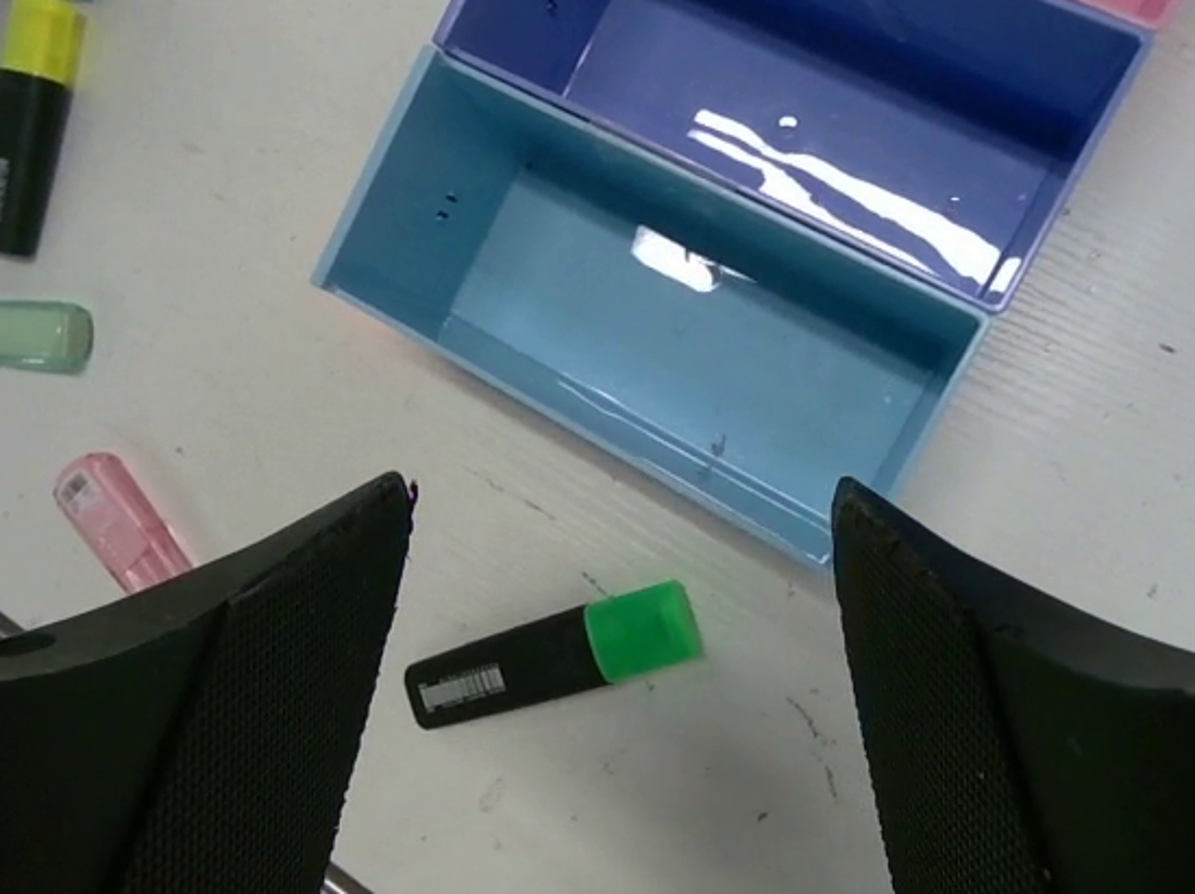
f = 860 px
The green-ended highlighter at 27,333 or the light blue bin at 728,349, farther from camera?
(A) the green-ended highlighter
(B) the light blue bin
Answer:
A
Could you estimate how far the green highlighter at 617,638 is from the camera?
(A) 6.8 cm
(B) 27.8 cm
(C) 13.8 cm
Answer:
B
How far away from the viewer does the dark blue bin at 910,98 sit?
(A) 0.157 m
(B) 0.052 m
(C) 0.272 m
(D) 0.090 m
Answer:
C
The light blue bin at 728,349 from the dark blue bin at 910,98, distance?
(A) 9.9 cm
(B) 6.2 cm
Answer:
A
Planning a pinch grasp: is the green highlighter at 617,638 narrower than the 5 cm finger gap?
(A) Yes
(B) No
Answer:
A
